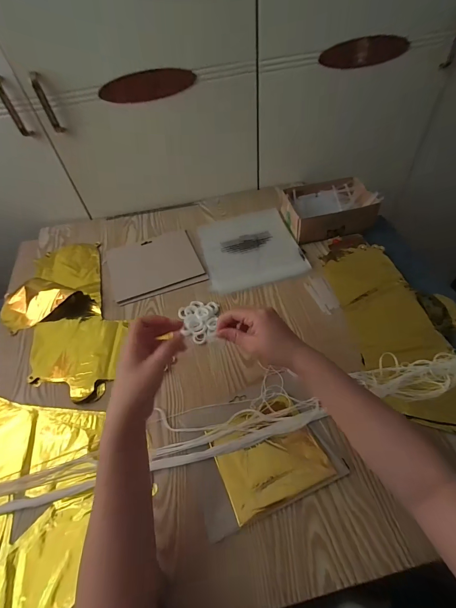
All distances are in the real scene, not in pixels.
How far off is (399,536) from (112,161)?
2.743ft

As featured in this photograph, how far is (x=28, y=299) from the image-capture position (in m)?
0.630

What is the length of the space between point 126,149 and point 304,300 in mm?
518

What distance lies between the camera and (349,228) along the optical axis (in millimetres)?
704

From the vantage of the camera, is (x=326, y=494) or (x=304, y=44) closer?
(x=326, y=494)

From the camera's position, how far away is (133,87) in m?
0.620

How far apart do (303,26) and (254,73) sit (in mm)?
323

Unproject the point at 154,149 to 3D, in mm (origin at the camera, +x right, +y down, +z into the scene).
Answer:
(-167, -351, 686)

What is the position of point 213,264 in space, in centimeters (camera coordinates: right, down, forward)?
(-3.2, -8.7, 66.6)

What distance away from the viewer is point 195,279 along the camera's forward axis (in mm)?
643

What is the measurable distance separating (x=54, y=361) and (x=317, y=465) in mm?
468

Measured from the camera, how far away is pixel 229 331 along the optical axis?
38.1cm

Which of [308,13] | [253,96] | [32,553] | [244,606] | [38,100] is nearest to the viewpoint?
[244,606]

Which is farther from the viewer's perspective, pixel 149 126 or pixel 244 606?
pixel 149 126

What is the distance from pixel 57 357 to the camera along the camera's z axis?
548 mm

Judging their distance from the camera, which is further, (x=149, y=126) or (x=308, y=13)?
(x=308, y=13)

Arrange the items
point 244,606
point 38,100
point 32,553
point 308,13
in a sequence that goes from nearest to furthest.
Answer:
point 244,606 < point 32,553 < point 38,100 < point 308,13

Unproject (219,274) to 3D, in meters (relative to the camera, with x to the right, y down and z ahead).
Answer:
(-0.018, -0.064, 0.647)

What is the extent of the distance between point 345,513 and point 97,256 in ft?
2.237

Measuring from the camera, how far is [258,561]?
35.6 centimetres

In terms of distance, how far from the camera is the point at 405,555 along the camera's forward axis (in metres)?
0.348

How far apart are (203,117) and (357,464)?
718 mm

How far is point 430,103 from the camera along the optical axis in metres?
0.774
